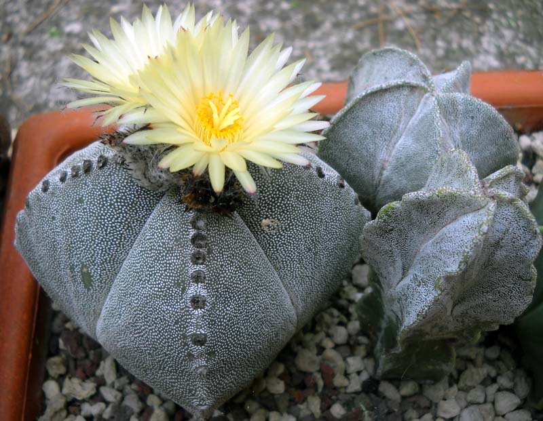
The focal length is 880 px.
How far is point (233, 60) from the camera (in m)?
0.225
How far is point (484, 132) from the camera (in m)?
0.273
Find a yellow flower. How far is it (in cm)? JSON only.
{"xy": [225, 104], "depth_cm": 22.5}
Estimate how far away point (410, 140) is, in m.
0.273
